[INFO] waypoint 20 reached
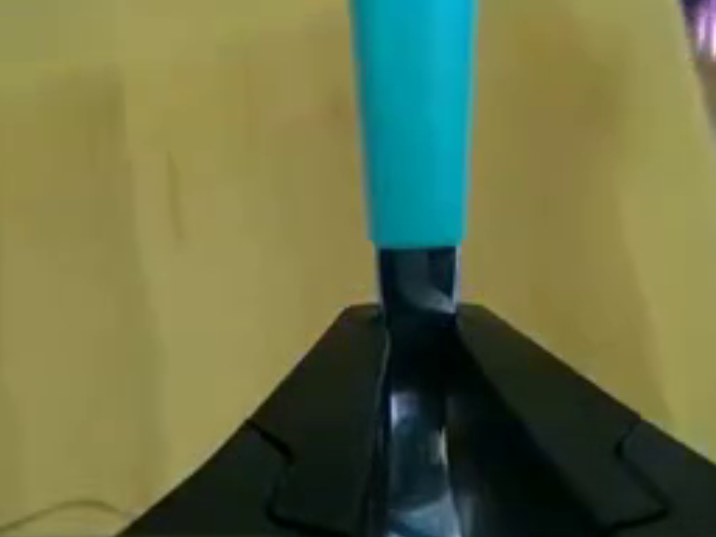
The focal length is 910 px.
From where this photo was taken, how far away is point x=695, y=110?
9.1 inches
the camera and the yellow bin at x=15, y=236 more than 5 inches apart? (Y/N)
Y
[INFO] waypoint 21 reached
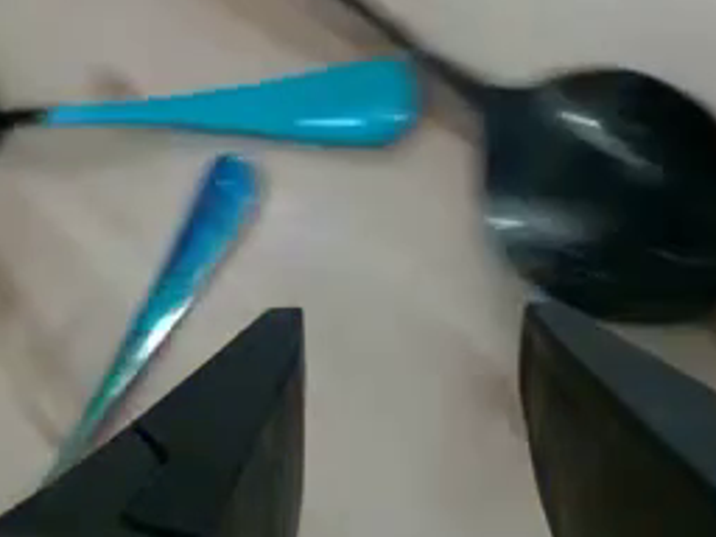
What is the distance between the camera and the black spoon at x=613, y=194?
6.3 inches
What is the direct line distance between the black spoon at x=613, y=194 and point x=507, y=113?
1.3 inches
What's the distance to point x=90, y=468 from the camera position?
2.8 inches
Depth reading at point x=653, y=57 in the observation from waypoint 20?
9.2 inches
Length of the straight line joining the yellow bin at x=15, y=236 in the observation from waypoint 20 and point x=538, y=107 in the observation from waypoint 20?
6.0 inches
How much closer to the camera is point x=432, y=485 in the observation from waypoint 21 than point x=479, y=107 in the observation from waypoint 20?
2.1 inches
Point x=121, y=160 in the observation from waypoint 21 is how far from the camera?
9.7 inches
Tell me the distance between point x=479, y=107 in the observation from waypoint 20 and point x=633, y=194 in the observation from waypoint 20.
1.8 inches
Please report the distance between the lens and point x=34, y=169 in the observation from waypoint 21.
10.3 inches
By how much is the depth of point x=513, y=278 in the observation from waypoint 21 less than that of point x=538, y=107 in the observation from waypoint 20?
2.0 inches
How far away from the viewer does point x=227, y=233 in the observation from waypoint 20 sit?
9.9 inches
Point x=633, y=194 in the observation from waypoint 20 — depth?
9.1 inches
